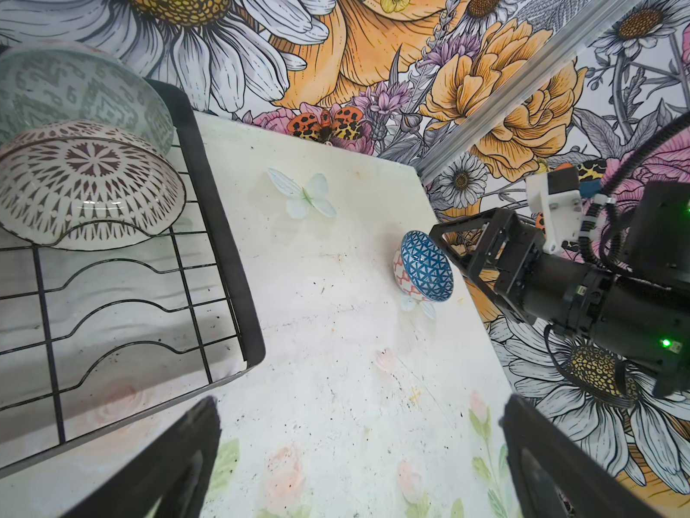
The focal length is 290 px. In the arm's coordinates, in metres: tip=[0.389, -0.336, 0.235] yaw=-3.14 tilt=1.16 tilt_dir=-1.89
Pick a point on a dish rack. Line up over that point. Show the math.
Dish rack: at (101, 337)
Spot straight below the gripper: (208, 441)
Error right in the picture ≈ -0.098 m
Error up in the picture ≈ 0.061 m
Picture right, in the arm's axes = (cos(yaw), sin(yaw)) = (cos(-3.14), sin(-3.14)) = (-1.000, -0.002)
Picture up, in the arm's axes = (-sin(yaw), cos(yaw)) = (0.002, -1.000)
Move = error right × picture right + error up × picture up = -0.098 × (-1.000, -0.002) + 0.061 × (0.002, -1.000) = (0.098, -0.061) m
Target = tip + move = (0.389, -0.336) + (0.098, -0.061) = (0.487, -0.397) m
Length of the move = √(0.098² + (-0.061)²) = 0.115 m
Lined up to begin with (within 0.02 m)? 0.115 ≥ 0.02, so no
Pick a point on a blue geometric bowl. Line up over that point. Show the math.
Blue geometric bowl: at (426, 266)
Spot straight below the gripper: (208, 441)
Error right in the picture ≈ 0.265 m
Error up in the picture ≈ 0.236 m
Picture right, in the arm's axes = (cos(yaw), sin(yaw)) = (cos(-3.14), sin(-3.14)) = (-1.000, -0.002)
Picture up, in the arm's axes = (-sin(yaw), cos(yaw)) = (0.002, -1.000)
Move = error right × picture right + error up × picture up = 0.265 × (-1.000, -0.002) + 0.236 × (0.002, -1.000) = (-0.265, -0.237) m
Target = tip + move = (0.389, -0.336) + (-0.265, -0.237) = (0.124, -0.573) m
Length of the move = √((-0.265)² + (-0.237)²) = 0.356 m
Lined up to begin with (within 0.02 m)? 0.356 ≥ 0.02, so no
